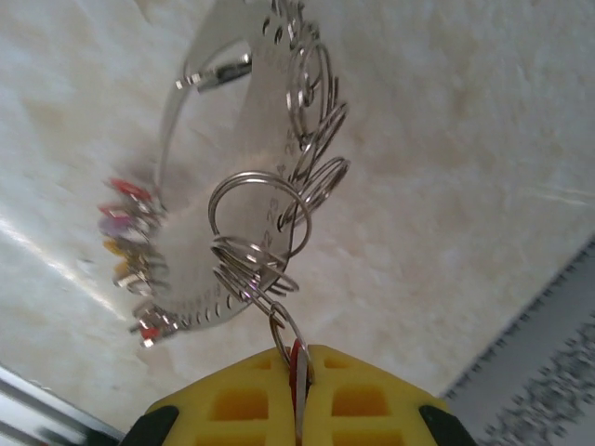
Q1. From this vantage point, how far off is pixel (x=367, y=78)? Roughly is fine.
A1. 35 centimetres

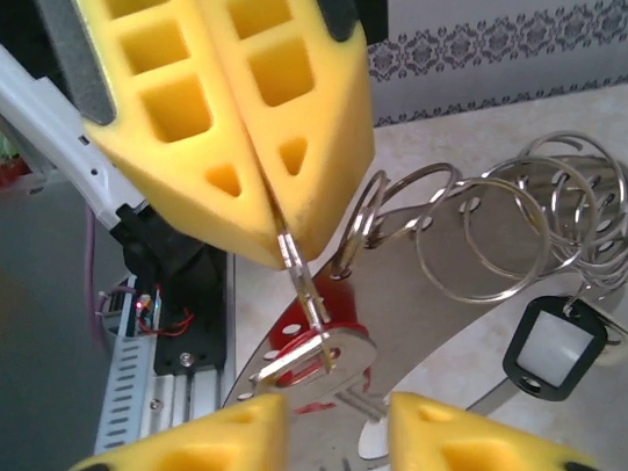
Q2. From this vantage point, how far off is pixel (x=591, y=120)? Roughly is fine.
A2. 63 centimetres

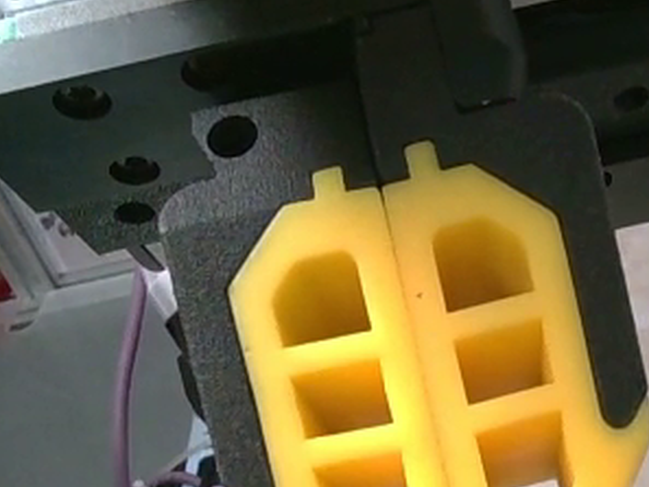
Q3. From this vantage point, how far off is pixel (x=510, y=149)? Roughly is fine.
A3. 10 centimetres

